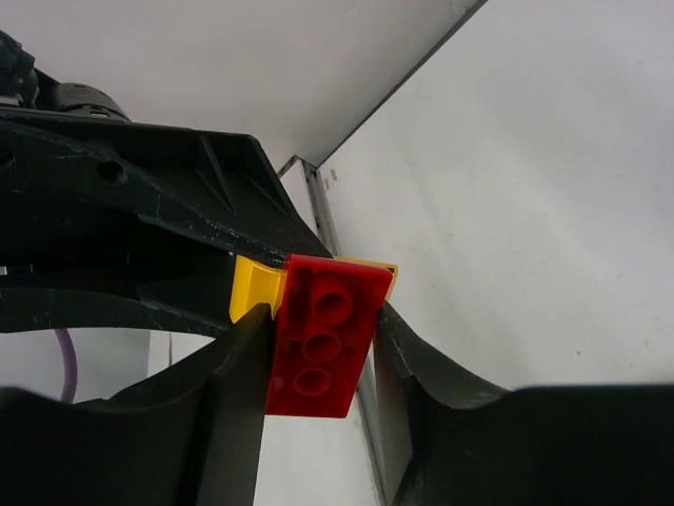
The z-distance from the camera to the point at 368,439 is 0.472m.
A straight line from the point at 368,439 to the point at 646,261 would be 0.327m long.
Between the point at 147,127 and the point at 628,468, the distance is 0.176m.
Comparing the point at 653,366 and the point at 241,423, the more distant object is the point at 653,366.
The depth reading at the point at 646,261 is 0.332m.
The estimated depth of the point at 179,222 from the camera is 0.145m.
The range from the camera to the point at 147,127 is 0.162m.
